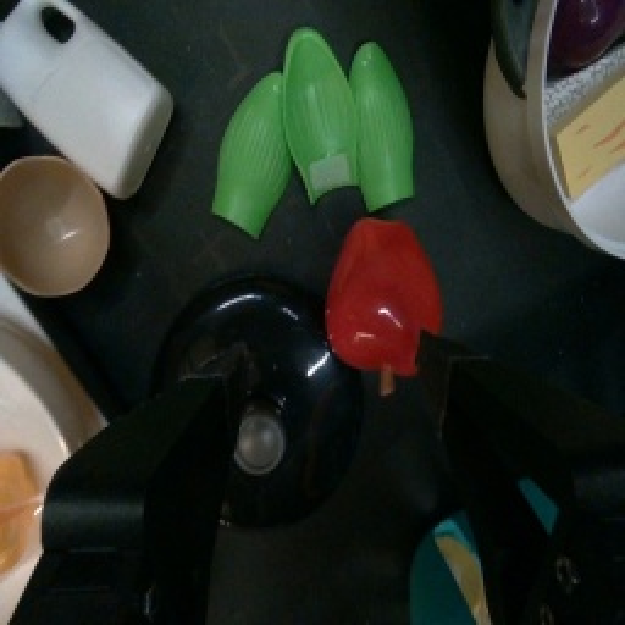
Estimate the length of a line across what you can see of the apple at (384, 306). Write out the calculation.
Actual span: about 4.8 cm
Edge pixels: (325, 306), (440, 306)
Apparent span = 440 - 325 = 115 px
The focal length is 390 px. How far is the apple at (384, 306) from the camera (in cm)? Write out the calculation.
Distance = focal length * actual span / apparent span = 390 * 4.8 / 115 = 16.3 cm
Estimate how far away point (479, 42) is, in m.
0.179
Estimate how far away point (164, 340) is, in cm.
19.0
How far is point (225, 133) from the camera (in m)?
0.173
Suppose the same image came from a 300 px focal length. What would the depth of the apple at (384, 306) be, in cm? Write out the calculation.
Distance = focal length * actual span / apparent span = 300 * 4.8 / 115 = 12.5 cm
